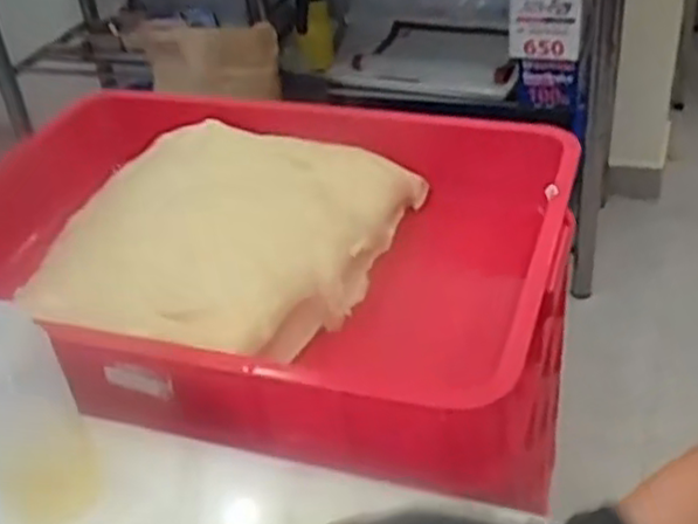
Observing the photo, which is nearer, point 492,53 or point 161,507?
point 161,507

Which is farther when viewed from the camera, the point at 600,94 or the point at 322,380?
the point at 600,94

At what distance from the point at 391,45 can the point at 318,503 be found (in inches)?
58.57

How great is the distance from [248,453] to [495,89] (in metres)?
1.328

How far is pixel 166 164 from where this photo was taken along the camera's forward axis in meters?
0.779

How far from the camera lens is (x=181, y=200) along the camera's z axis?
0.752m

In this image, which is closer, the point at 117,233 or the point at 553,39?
the point at 117,233

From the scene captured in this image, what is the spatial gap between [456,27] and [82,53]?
0.973 meters

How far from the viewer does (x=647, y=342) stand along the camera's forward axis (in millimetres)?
1873

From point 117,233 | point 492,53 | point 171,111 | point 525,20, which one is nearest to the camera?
point 117,233

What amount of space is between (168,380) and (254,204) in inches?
7.70

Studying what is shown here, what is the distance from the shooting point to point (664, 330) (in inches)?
74.62

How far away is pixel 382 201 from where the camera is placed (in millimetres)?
900

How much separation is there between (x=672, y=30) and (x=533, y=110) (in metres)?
0.670

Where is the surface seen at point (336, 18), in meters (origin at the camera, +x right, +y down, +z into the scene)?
(-0.030, -0.577, 2.008)

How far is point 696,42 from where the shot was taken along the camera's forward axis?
8.215 ft

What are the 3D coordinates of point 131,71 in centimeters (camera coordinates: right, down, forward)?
(-54.1, -47.3, 214.0)

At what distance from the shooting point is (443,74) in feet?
5.953

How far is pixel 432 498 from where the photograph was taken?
591 millimetres

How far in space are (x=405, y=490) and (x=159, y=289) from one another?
28.5 centimetres

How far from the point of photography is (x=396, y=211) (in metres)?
0.909

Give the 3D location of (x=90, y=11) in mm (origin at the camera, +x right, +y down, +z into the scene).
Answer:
(-701, -682, 2343)

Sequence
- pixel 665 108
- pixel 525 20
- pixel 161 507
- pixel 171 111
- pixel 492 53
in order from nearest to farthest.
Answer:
pixel 161 507, pixel 171 111, pixel 525 20, pixel 492 53, pixel 665 108
